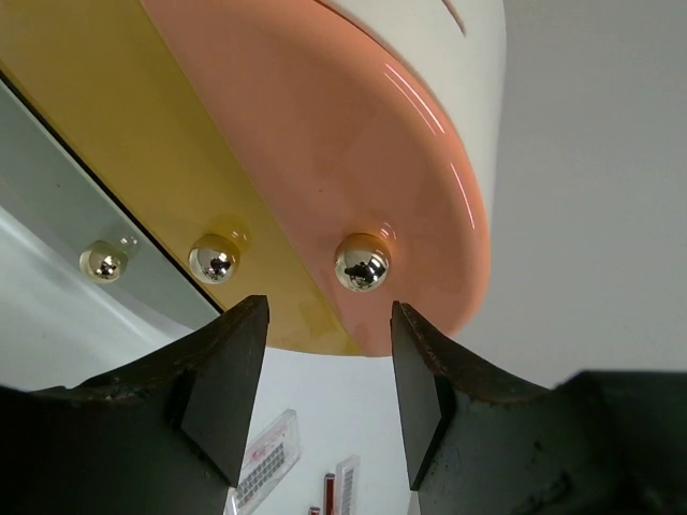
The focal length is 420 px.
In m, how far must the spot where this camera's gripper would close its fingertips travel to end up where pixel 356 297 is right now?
0.059

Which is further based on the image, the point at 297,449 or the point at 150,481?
the point at 297,449

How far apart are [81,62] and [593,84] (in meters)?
0.411

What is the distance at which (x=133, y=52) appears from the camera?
13.1 centimetres

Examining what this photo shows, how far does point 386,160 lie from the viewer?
14.0cm

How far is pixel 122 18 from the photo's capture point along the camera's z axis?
0.124 meters

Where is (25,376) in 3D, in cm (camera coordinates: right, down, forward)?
(-18.8, 6.8, 24.6)

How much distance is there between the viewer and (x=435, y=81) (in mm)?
133

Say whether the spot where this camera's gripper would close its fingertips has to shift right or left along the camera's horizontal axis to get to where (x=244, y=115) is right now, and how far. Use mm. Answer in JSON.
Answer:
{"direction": "left", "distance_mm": 27}

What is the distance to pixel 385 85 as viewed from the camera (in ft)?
0.404

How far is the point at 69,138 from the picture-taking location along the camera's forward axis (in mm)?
164

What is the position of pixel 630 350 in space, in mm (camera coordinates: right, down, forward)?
(463, 144, 673)

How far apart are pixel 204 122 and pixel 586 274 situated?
1.897 ft

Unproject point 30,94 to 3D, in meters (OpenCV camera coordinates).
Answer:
(-0.114, -0.061, 0.152)

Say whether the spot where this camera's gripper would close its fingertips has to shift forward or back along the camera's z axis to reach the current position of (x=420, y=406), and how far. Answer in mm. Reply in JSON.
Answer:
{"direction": "back", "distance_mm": 59}

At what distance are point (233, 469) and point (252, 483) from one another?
1.238 feet

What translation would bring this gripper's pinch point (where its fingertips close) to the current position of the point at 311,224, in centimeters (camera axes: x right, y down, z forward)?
(-0.7, -3.1, 2.1)

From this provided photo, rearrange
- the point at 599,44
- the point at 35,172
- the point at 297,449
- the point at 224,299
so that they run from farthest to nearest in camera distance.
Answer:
the point at 297,449, the point at 599,44, the point at 224,299, the point at 35,172

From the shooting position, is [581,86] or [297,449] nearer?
[581,86]

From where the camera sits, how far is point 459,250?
166 millimetres

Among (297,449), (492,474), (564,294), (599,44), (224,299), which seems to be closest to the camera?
(492,474)

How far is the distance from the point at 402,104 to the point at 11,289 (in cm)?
24.5

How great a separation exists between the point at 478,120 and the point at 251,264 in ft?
0.386

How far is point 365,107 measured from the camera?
0.128 m

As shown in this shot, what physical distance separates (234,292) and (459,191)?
0.135 m

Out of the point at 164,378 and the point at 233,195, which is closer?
the point at 164,378

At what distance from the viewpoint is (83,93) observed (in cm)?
14.6
